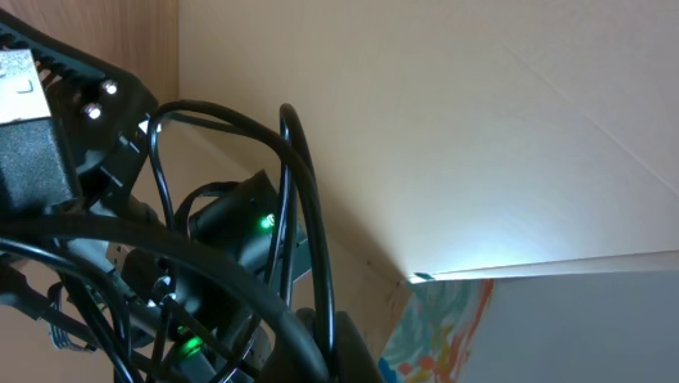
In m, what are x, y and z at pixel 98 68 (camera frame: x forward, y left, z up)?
(0.188, 0.113, 0.057)

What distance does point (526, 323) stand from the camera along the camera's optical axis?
2826 millimetres

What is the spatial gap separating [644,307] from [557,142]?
2.400 meters

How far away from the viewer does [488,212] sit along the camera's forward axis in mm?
675

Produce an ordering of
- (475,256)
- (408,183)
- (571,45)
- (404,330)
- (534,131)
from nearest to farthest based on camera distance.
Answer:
(571,45) < (534,131) < (408,183) < (475,256) < (404,330)

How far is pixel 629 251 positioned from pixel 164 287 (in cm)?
60.5

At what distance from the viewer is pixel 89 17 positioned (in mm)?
493

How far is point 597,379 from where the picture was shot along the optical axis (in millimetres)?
2297

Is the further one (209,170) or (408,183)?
(209,170)

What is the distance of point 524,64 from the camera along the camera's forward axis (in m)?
0.424

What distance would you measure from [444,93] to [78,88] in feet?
1.354

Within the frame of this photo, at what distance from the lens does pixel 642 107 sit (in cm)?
39.9

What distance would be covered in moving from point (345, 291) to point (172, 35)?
2.347ft

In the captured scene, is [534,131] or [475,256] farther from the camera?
[475,256]

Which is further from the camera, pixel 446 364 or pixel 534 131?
pixel 446 364

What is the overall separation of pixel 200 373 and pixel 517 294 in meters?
3.134

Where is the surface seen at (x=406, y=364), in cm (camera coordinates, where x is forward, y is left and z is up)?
(275.9, -43.4, -113.1)

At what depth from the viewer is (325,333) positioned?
0.084 metres

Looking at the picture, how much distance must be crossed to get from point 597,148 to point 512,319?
109.53 inches

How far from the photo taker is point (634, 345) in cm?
225.1

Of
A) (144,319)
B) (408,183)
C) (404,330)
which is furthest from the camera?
(404,330)

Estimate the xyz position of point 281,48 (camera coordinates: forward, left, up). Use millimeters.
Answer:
(597, 84, 208)

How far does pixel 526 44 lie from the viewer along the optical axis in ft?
1.323
